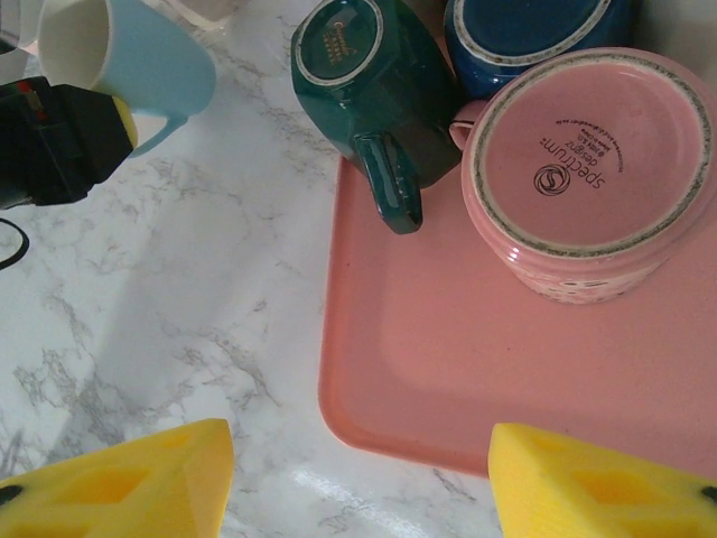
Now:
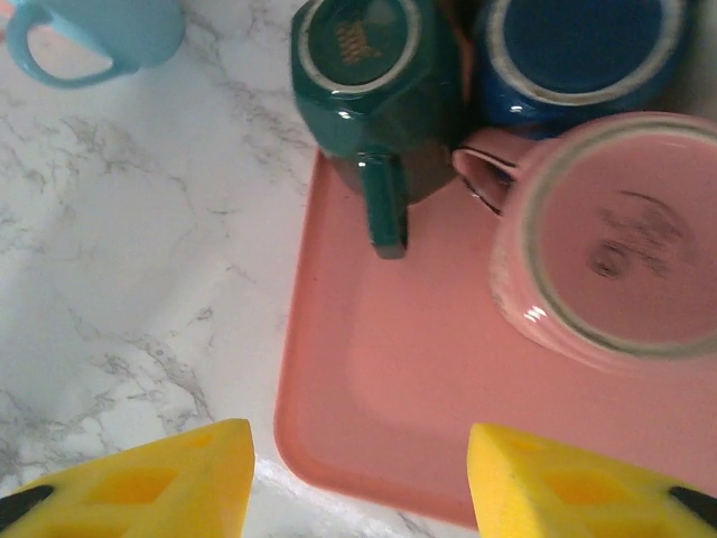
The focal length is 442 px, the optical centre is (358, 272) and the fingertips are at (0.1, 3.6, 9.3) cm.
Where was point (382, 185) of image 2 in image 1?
[380, 162]
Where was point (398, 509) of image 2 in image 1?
[433, 466]
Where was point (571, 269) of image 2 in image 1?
[519, 195]
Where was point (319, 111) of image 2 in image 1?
[316, 106]
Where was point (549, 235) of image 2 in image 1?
[494, 169]
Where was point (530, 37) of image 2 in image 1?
[491, 15]
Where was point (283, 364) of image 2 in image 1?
[323, 340]
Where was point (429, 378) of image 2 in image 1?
[453, 341]
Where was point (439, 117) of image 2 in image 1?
[418, 95]
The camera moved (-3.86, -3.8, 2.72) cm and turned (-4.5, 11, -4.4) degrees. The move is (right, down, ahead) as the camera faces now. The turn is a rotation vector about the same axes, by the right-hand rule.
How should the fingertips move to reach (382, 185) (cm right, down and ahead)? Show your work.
Same point in image 1: (380, 162)
Lens distortion: small
With the camera's turn undone = (380, 162) rotated by (4.5, -11, 4.4) degrees = (304, 122)
Disparity in x = 304 - 382 = -78 px
Pixels from centre = 304 - 358 = -54 px
Depth = (focal length · move right - pixels from centre · move ahead) / disparity = (442 · (-3.86) - (-54) · 2.72) / (-78) = (-1706.12 - (-146.88)) / (-78) = -1559.24 / (-78) = 20.0 cm
Right of the camera = (x - centre x) · depth / focal length = (382 - 358) · 20.0 / 442 = 1.1 cm
Down from the camera = (y - centre y) · depth / focal length = (185 - 272) · 20.0 / 442 = -3.9 cm
Offset = (right, down, depth) - fingertips = (1.1, -3.9, 20.0) - (0.1, 3.6, 9.3) = (1.0, -7.5, 10.7) cm
If I closed now, would that point be between the fingertips? no
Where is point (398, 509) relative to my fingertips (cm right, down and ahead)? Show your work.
Same point in image 1: (433, 466)
Lens distortion: small
With the camera's turn undone = (433, 466) rotated by (4.5, -11, 4.4) degrees = (333, 426)
Disparity in y = 426 - 509 = -83 px
Pixels from centre = 426 - 272 = 154 px
Depth = (focal length · move down - pixels from centre · move ahead) / disparity = (442 · (-3.8) - 154 · 2.72) / (-83) = (-1679.6 - 418.88) / (-83) = -2098.48 / (-83) = 25.3 cm
Right of the camera = (x - centre x) · depth / focal length = (398 - 358) · 25.3 / 442 = 2.3 cm
Down from the camera = (y - centre y) · depth / focal length = (509 - 272) · 25.3 / 442 = 13.6 cm
Offset = (right, down, depth) - fingertips = (2.3, 13.6, 25.3) - (0.1, 3.6, 9.3) = (2.2, 10.0, 16.0) cm
If I closed now, would that point be between the fingertips? no
